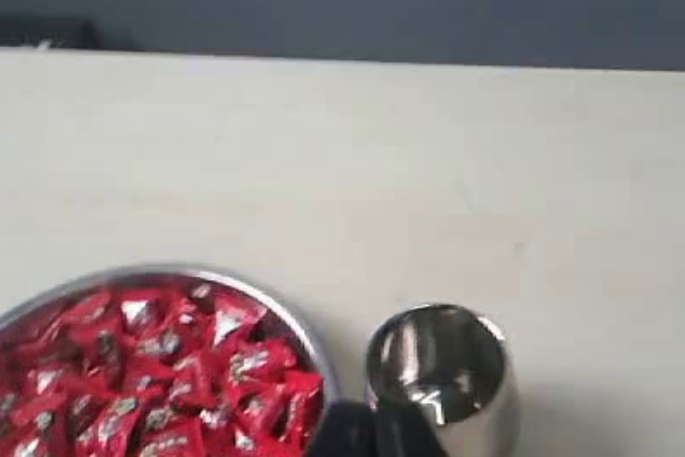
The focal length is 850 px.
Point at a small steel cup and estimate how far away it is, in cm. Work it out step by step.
Position in the image: (436, 357)
Endpoints: (382, 323), (517, 432)
Span in the image = sqrt((517 - 382)^2 + (432 - 323)^2) = 174 px
Real span: about 8.1 cm
Distance = focal length * real span / span in the image = 850 * 8.1 / 174 = 39.6 cm
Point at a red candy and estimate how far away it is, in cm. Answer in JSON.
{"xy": [113, 444], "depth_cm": 43.0}
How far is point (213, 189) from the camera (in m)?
0.593
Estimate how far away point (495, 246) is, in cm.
52.6
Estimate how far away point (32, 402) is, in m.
0.459
